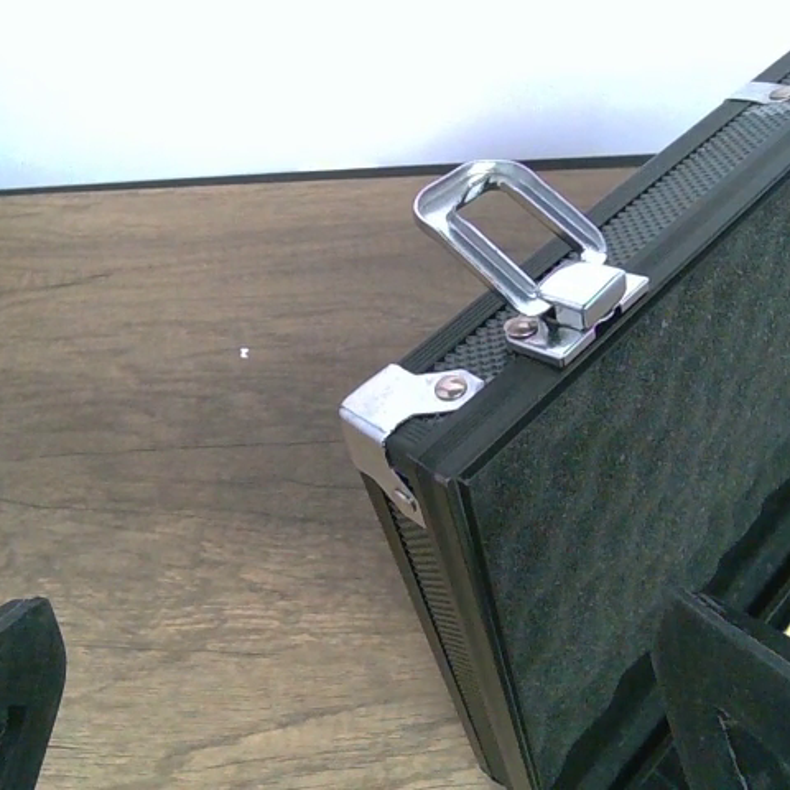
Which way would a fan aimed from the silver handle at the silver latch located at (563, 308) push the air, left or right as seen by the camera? right
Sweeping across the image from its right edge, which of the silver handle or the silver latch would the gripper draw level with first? the silver latch
